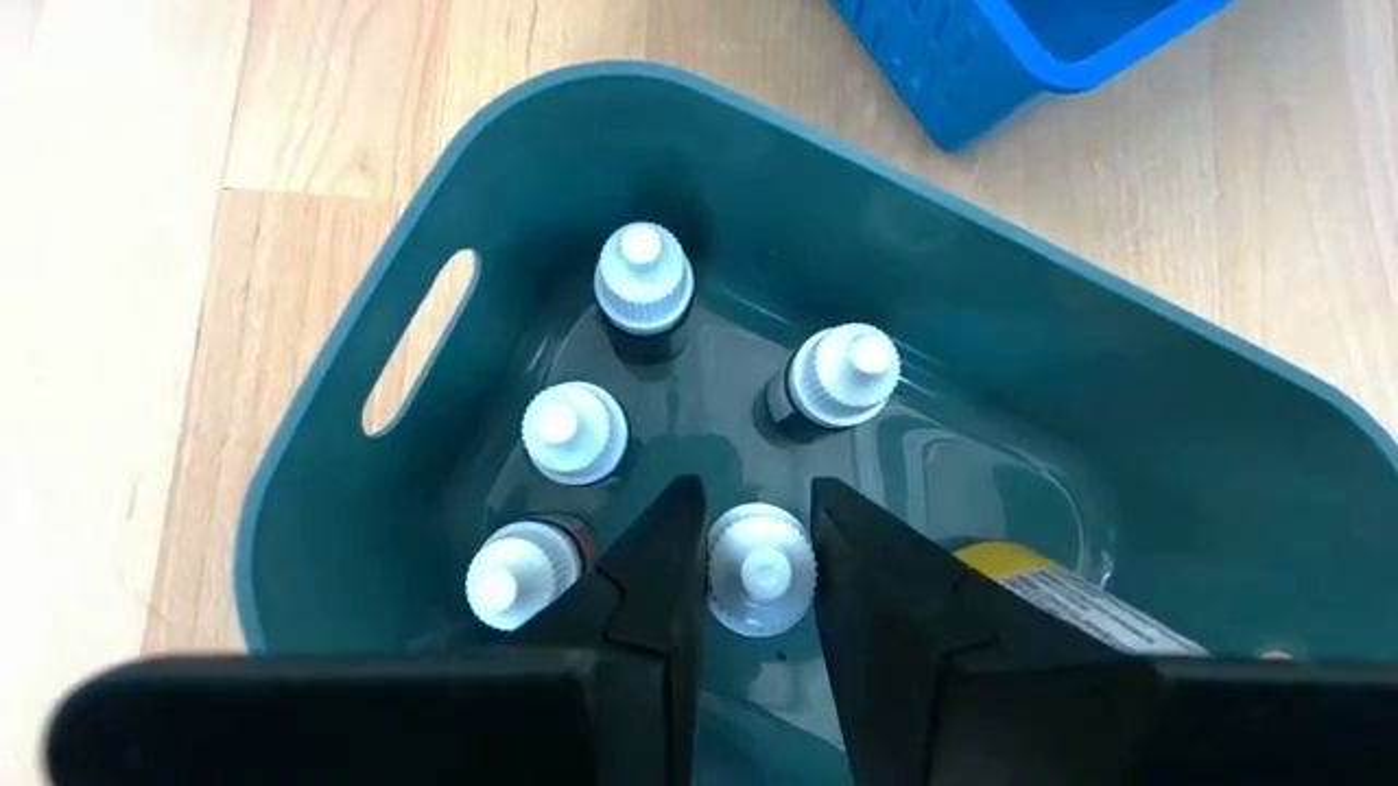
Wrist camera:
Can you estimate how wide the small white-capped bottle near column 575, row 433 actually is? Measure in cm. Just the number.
1.7
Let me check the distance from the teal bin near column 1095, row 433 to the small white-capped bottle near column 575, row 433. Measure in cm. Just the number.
10.0
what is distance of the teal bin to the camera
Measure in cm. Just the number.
13.8
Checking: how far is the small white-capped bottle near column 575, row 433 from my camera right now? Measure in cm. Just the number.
11.2
